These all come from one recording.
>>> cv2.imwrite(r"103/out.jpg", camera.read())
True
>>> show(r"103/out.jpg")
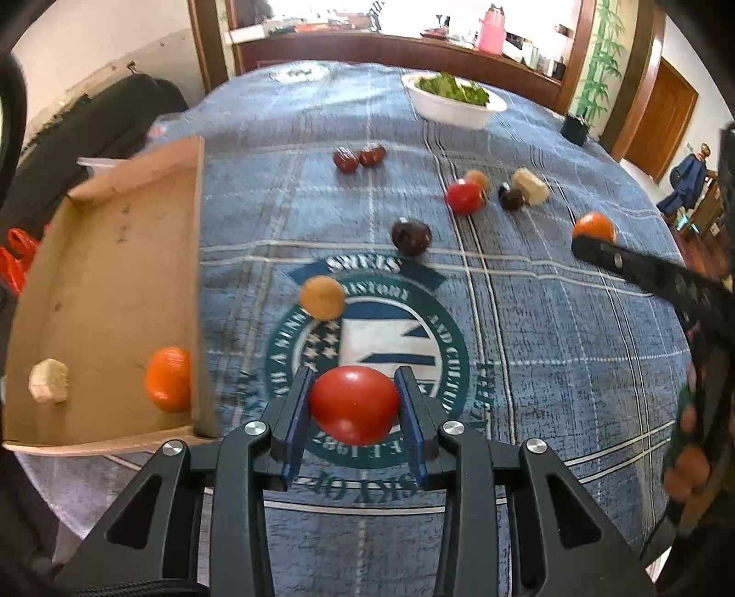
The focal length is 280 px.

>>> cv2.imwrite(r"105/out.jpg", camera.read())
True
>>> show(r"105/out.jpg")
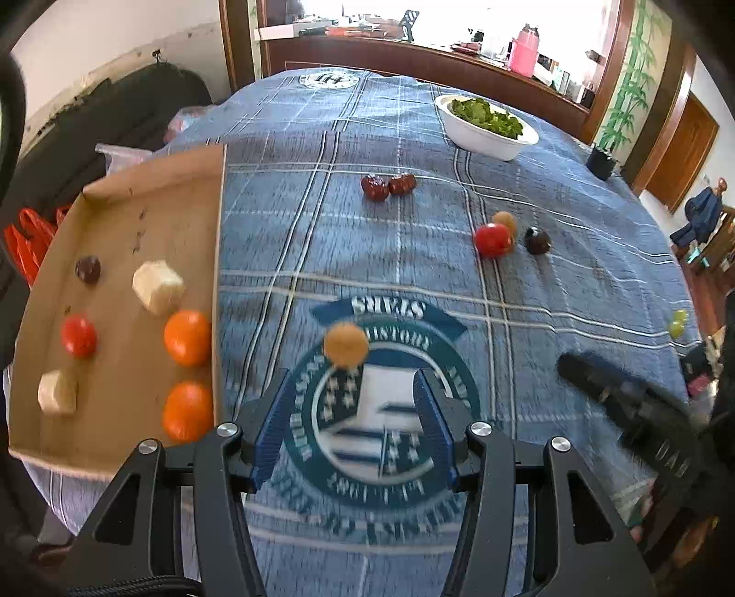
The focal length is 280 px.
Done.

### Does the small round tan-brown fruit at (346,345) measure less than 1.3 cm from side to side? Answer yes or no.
No.

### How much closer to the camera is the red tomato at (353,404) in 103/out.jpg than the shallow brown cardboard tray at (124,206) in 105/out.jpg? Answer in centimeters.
13.7 cm.

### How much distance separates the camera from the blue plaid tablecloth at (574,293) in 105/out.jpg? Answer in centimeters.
20.2 cm.

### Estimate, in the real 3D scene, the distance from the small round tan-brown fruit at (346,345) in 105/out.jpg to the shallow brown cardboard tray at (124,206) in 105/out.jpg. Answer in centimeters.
30.0 cm.

